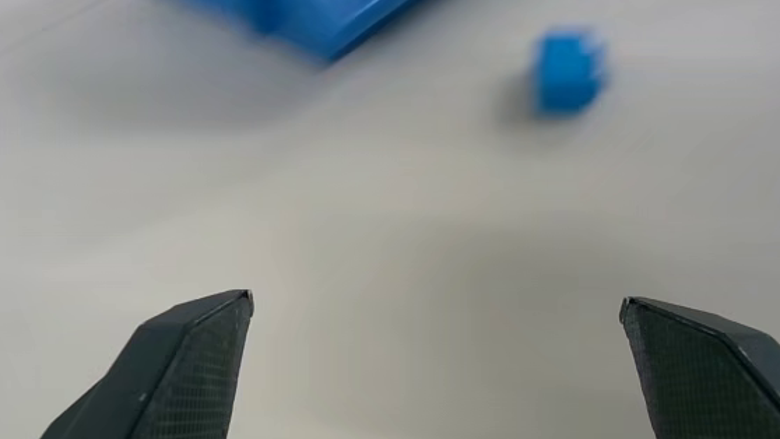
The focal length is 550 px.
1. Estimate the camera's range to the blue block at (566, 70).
192 millimeters.
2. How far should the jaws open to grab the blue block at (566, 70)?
25 millimeters.
